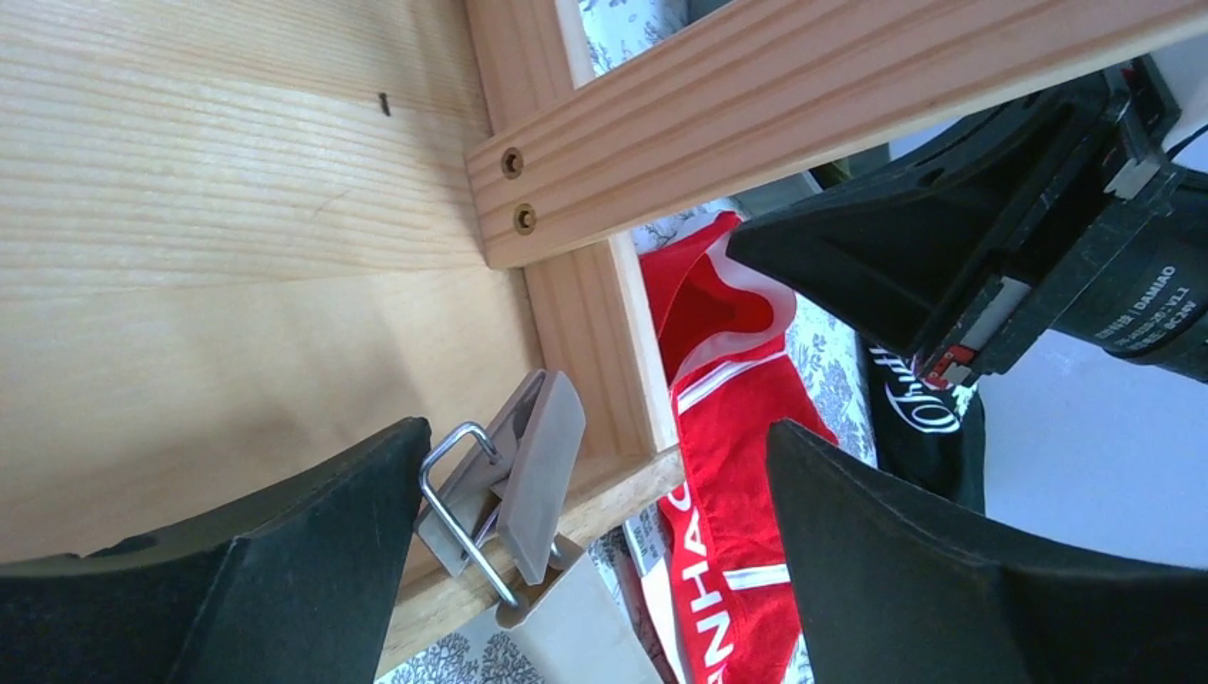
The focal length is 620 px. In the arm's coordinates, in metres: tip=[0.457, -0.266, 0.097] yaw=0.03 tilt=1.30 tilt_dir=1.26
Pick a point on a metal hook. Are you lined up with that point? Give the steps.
Metal hook: at (476, 555)
Where the gripper would land if lowered vertically: (550, 433)
Error right in the image ≈ -0.016 m
Error up in the image ≈ -0.030 m
Image right, in the arm's axes = (cos(yaw), sin(yaw)) = (cos(0.03), sin(0.03)) = (1.000, 0.030)
Image up, in the arm's axes = (-sin(yaw), cos(yaw)) = (-0.030, 1.000)
Move = error right × image right + error up × image up = -0.016 × (1.000, 0.030) + (-0.030) × (-0.030, 1.000) = (-0.015, -0.030) m
Target = tip + move = (0.457, -0.266) + (-0.015, -0.030) = (0.442, -0.296) m
Distance to move = √((-0.015)² + (-0.030)²) = 0.034 m
Lined up (within 0.02 m)? 0.034 ≥ 0.02, so no
